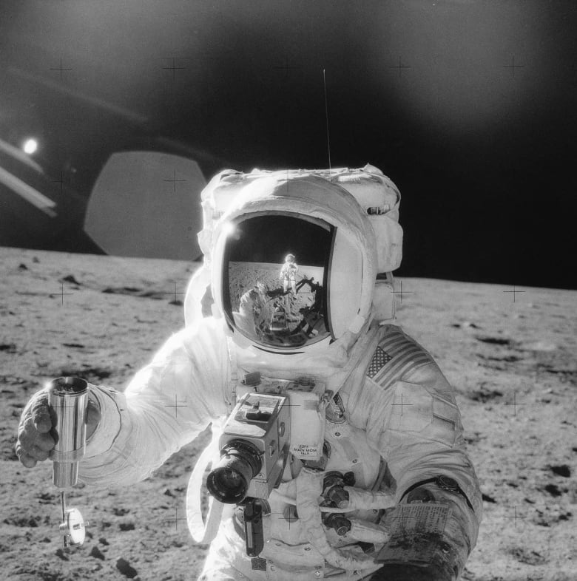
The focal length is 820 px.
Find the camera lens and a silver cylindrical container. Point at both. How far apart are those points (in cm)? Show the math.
Camera lens: at (234, 471), depth: about 132.9 cm
Silver cylindrical container: at (67, 427), depth: about 138.8 cm
Difference in the image plane: about 29.1 cm
Depth difference = 138.8 - 132.9 = 5.9 cm
Straight-line distance = sqrt(difference in the image plane^2 + depth difference^2) = sqrt(29.1^2 + 5.9^2) = 29.7 cm
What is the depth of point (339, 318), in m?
1.592
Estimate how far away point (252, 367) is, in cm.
165.6
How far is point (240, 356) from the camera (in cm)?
166.6
